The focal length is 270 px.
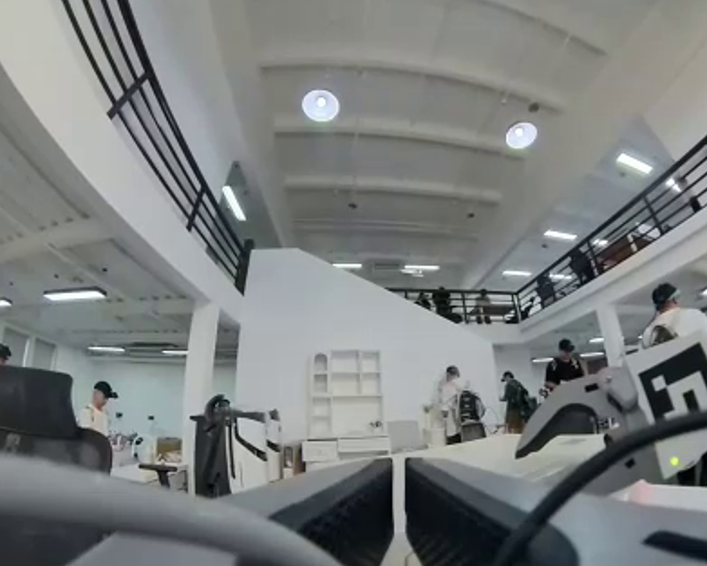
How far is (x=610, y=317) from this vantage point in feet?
10.67

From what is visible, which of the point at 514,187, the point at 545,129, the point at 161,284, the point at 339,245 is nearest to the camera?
the point at 161,284

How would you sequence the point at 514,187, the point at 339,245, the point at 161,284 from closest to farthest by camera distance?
the point at 161,284
the point at 514,187
the point at 339,245

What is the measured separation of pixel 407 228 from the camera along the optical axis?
7.74 metres

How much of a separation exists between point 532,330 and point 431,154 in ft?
15.14

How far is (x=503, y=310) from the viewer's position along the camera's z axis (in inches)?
246.28

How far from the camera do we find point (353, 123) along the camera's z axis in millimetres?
5157

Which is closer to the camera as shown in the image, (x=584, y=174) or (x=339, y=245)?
(x=584, y=174)

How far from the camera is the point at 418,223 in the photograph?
24.788 ft

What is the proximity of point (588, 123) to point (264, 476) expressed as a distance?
7303 mm

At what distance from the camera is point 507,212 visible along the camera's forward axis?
20.958ft

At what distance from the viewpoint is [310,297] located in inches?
164.97

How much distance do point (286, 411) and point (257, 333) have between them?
1.22 metres

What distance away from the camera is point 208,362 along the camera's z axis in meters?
3.01

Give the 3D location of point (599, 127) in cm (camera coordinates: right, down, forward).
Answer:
(423.0, -299.1, 345.0)

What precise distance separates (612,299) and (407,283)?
6.39 metres

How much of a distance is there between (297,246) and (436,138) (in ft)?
16.27

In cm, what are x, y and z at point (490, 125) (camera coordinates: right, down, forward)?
(271.0, -334.5, 487.8)

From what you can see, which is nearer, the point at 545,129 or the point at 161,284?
the point at 161,284

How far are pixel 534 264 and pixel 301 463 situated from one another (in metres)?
8.86

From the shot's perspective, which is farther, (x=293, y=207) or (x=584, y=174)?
(x=293, y=207)

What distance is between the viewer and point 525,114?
448.5cm

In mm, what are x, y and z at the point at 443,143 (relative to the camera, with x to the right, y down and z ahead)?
(1862, -3057, 5433)
